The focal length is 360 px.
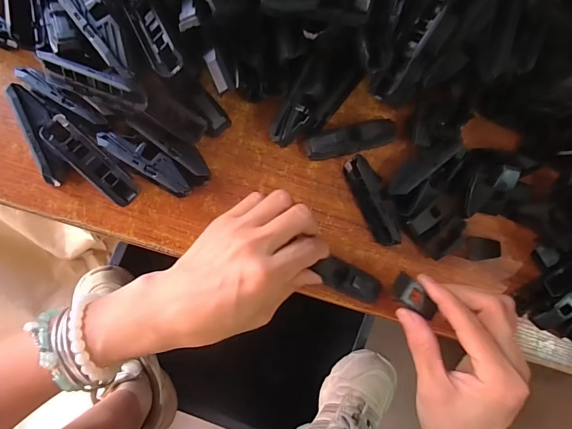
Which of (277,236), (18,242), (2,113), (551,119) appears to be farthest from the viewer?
(18,242)

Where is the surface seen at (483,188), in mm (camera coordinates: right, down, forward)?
(154, -20, 286)

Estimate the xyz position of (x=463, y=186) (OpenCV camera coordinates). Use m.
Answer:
(0.141, -0.022, 0.292)

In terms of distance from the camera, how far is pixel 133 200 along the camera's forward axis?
10.09 inches

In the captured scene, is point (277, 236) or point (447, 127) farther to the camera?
point (447, 127)

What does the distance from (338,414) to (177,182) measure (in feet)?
1.31

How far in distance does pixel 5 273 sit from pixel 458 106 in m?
0.88

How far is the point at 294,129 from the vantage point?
263 millimetres

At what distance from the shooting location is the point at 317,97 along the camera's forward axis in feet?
0.86

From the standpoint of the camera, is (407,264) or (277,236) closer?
(277,236)

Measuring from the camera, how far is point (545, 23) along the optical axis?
0.923ft

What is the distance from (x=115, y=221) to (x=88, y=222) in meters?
0.02

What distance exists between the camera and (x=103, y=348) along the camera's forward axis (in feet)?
0.70

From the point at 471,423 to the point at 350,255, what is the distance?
12.9cm

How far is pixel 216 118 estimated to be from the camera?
26.1cm

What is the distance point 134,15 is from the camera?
0.23 metres

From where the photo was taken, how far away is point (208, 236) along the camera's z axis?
0.23 metres

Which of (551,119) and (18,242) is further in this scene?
(18,242)

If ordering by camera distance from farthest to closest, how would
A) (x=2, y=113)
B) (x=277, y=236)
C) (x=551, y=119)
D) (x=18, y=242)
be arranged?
(x=18, y=242), (x=551, y=119), (x=2, y=113), (x=277, y=236)

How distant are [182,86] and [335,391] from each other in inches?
18.23

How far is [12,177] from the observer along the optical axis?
0.25 metres

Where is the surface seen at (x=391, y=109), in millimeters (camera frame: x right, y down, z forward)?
(86, -86, 298)

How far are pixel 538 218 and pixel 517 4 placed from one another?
0.529 ft
